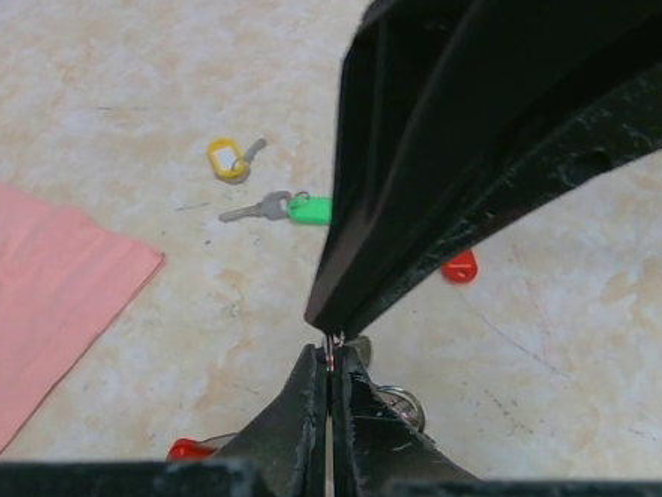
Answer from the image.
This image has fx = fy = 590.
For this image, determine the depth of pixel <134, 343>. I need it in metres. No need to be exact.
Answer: Roughly 0.35 m.
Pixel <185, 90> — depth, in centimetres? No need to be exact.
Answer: 52 cm, roughly.
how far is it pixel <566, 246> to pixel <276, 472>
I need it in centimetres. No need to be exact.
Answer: About 34 cm, straight-line.
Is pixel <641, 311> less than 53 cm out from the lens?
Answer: Yep.
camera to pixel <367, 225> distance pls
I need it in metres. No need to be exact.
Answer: Maybe 0.14 m.
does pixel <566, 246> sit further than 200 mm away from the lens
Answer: Yep.
